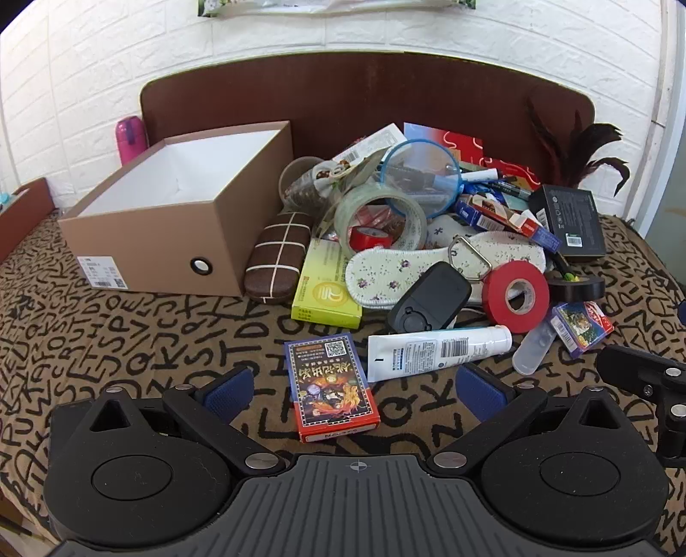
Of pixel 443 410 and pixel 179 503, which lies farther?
pixel 443 410

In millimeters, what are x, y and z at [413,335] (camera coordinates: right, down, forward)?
(47, 37, 256)

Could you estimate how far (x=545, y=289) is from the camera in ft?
0.952

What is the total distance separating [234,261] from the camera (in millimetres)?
309

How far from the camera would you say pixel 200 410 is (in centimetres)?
8.1

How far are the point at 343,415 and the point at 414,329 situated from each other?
3.84 inches

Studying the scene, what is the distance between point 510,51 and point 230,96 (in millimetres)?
488

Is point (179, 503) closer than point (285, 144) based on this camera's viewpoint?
Yes

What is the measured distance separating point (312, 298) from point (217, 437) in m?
0.237

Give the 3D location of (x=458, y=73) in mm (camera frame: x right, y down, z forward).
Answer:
(162, -341, 402)

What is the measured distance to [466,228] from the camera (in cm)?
34.9

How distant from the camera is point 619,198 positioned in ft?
1.736

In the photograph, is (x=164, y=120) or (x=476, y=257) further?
(x=164, y=120)

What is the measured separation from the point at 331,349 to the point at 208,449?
8.14 inches

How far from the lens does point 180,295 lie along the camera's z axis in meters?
0.340

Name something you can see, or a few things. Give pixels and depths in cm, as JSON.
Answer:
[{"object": "open brown cardboard box", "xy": [180, 240], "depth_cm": 28.3}, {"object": "pink bottle", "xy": [131, 140], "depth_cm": 45.0}, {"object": "brown board", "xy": [364, 94], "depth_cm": 44.2}, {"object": "red card pack", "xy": [333, 385], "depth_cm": 23.9}]

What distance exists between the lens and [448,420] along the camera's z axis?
231 mm

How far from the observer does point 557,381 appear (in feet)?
0.809
